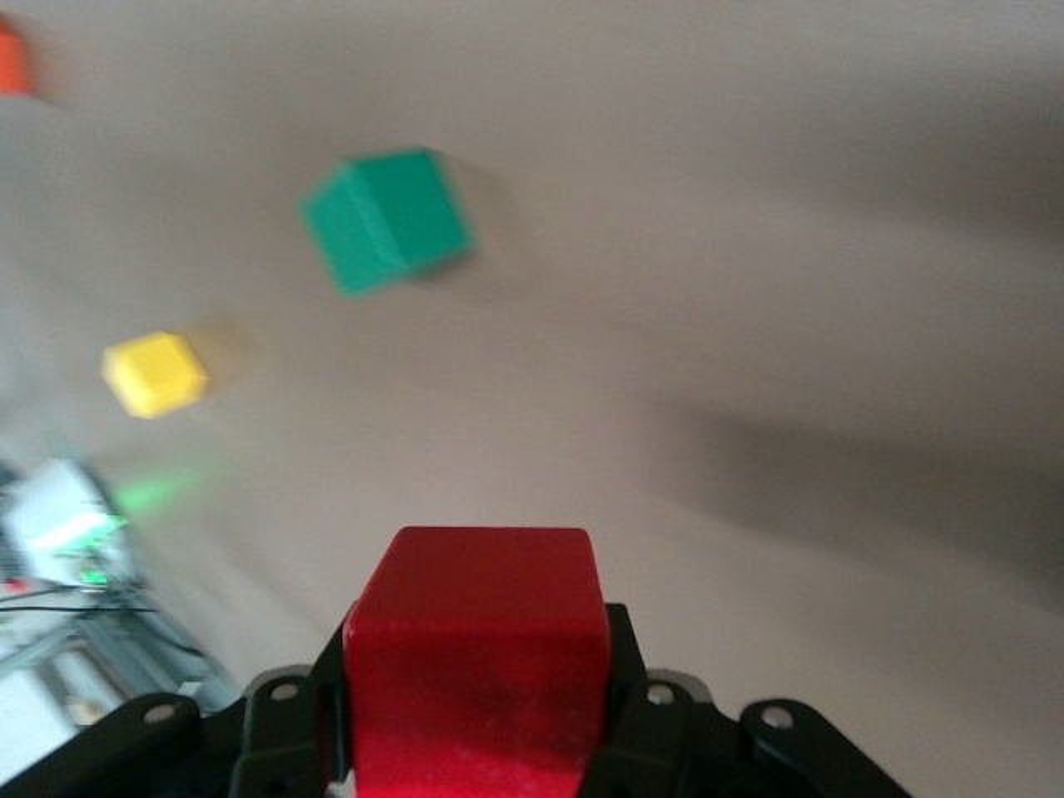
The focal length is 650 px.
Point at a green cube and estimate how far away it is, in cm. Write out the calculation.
Location: (386, 218)
Endpoints: (317, 246), (449, 189)
Apparent size = √((449 - 317)² + (246 - 189)²) = 144 px
Real size ≈ 6.7 cm
Depth = focal length × real size / apparent size = 650 × 6.7 / 144 = 30.2 cm
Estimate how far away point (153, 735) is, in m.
0.102
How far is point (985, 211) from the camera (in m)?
0.181
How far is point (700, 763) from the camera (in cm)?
10.4
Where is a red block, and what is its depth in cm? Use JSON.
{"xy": [472, 634], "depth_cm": 12.5}
